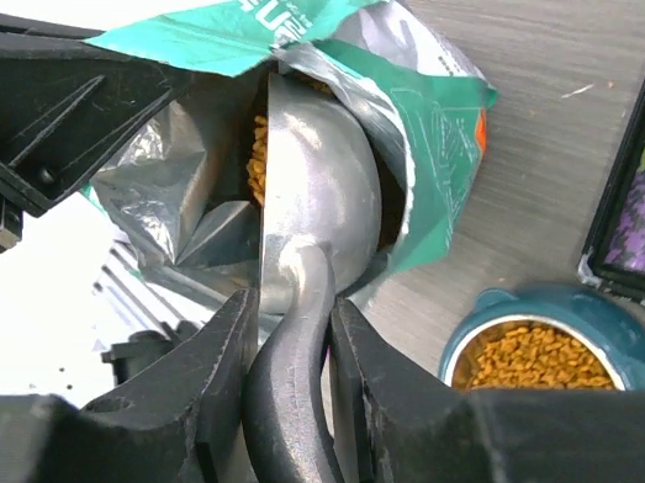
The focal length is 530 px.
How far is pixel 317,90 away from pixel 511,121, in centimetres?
33.7 cm.
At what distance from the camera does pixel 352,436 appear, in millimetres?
92 mm.
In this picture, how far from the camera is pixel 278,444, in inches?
3.6 in.
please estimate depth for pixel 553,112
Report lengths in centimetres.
45.6 cm.
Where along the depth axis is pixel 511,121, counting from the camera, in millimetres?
476 mm.
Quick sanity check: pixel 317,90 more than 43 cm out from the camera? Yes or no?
No.
